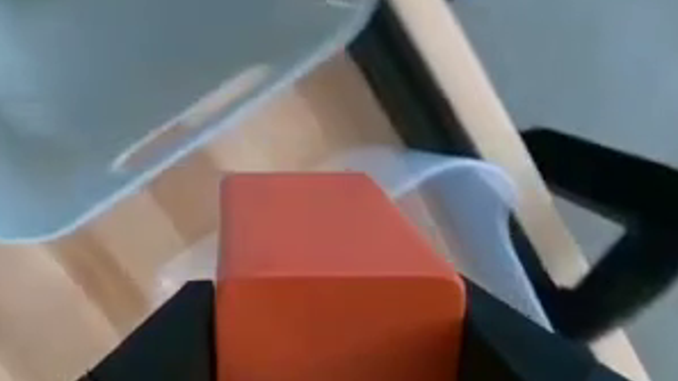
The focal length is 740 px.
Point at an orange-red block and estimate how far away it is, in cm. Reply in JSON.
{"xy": [339, 293], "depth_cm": 8.8}
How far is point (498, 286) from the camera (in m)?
0.303
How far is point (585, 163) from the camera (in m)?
0.359
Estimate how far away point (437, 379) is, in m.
0.088
